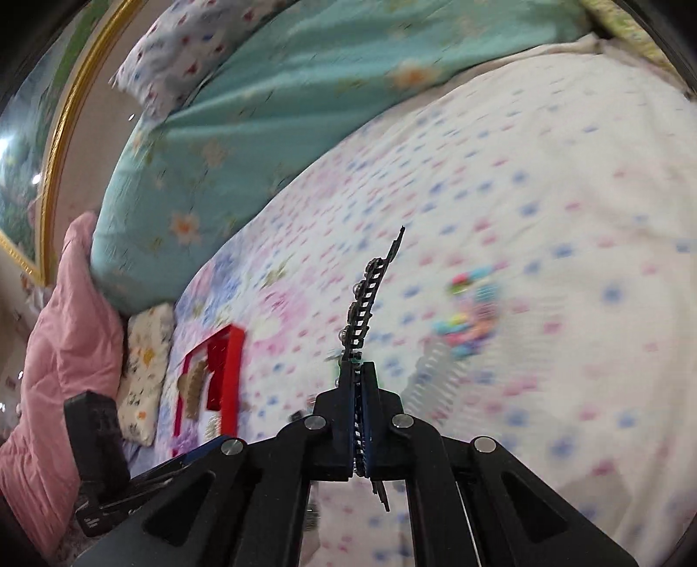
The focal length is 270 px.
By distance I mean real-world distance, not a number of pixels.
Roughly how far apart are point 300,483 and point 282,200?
506 millimetres

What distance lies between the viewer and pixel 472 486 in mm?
56

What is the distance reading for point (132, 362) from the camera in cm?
64.5

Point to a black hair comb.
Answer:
(370,301)

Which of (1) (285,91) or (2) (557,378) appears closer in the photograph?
(2) (557,378)

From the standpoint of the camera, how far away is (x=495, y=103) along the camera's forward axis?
0.872 ft

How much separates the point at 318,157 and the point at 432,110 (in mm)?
228

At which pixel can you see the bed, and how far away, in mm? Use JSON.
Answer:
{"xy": [545, 196], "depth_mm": 168}

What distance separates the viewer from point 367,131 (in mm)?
409

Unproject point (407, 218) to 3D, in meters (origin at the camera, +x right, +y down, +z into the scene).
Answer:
(0.058, -0.087, 0.278)

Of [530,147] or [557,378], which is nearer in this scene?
[557,378]

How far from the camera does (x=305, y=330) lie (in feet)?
1.07

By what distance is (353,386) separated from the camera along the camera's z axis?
0.341 feet

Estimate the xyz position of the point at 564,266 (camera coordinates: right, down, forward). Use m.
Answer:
(0.143, -0.022, 0.140)

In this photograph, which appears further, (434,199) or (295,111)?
(295,111)

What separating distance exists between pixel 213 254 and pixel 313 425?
622 mm

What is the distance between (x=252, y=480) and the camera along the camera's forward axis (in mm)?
61

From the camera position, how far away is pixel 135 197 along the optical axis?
1.394ft

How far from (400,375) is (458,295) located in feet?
0.25
